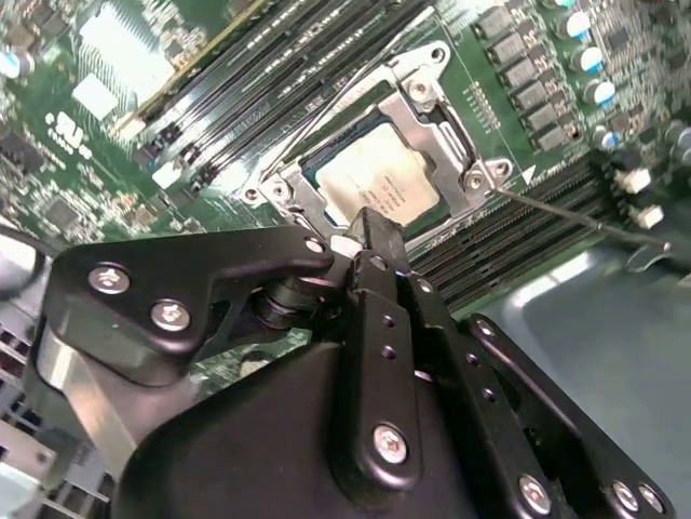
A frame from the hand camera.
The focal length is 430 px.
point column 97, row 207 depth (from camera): 18.9cm.
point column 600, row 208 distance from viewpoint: 19.4cm.
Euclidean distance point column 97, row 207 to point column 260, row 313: 12.5cm.
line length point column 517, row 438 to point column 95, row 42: 18.4cm.
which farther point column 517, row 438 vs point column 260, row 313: Point column 260, row 313.
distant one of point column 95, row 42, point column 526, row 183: Point column 526, row 183.
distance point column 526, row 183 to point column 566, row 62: 5.0cm.
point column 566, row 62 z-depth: 16.5cm.
